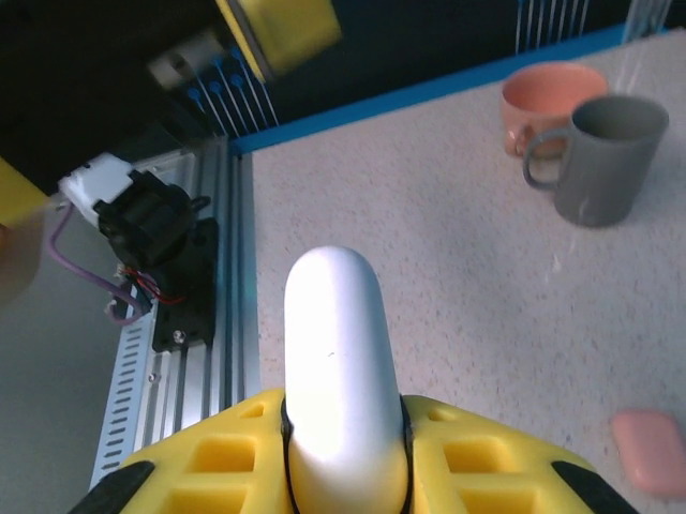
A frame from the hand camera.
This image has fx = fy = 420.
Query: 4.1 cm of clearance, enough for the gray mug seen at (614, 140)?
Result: nope
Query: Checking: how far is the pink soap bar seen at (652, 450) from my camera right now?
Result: about 29.8 cm
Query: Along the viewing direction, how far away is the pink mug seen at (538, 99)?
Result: about 54.4 cm
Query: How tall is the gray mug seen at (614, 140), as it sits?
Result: about 11.4 cm
